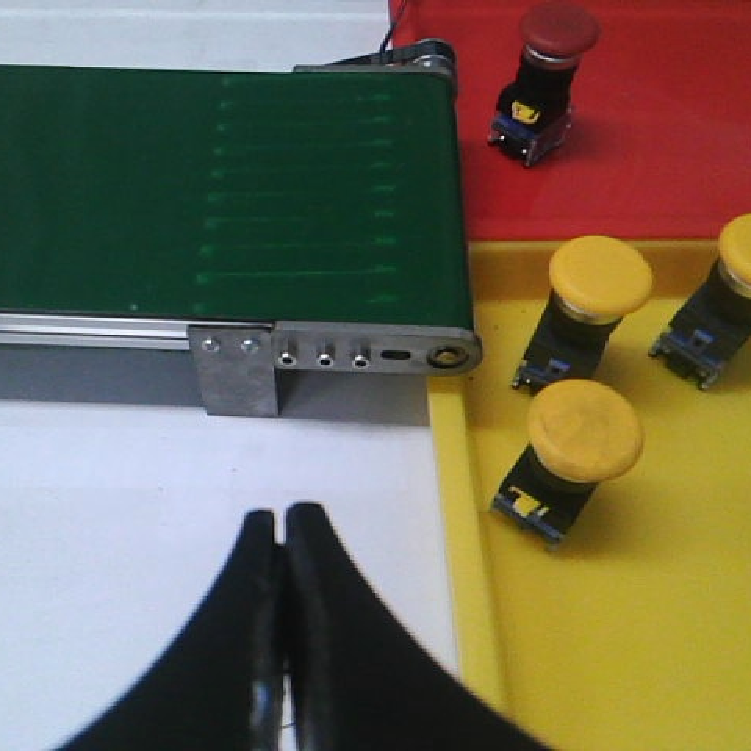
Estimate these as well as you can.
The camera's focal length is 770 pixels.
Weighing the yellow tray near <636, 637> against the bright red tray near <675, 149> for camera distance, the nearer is the yellow tray.
